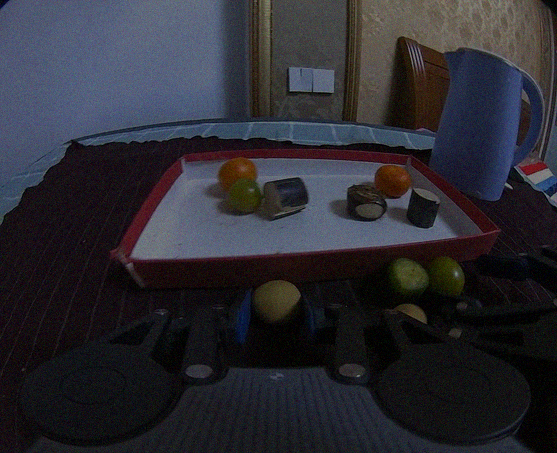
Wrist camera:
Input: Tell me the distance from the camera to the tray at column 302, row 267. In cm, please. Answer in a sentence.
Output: Seen from the camera, the tray at column 302, row 267 lies at a depth of 16.7 centimeters.
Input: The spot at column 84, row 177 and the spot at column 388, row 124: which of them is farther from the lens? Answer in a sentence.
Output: Comparing the spot at column 84, row 177 with the spot at column 388, row 124, the object at greater depth is the spot at column 388, row 124.
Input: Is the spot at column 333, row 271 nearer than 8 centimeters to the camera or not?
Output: no
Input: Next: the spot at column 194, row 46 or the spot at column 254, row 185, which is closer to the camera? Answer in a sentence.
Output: Comparing the spot at column 194, row 46 and the spot at column 254, row 185, the smaller distance from the camera belongs to the spot at column 254, row 185.
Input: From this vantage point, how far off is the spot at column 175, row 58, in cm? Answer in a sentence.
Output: The distance from the camera to the spot at column 175, row 58 is 71.9 centimeters.
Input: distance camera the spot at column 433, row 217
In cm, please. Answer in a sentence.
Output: The camera sees the spot at column 433, row 217 at a depth of 22.8 centimeters.
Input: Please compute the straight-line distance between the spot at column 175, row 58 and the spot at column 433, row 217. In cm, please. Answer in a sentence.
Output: The segment joining the spot at column 175, row 58 and the spot at column 433, row 217 has a length of 92.5 centimeters.
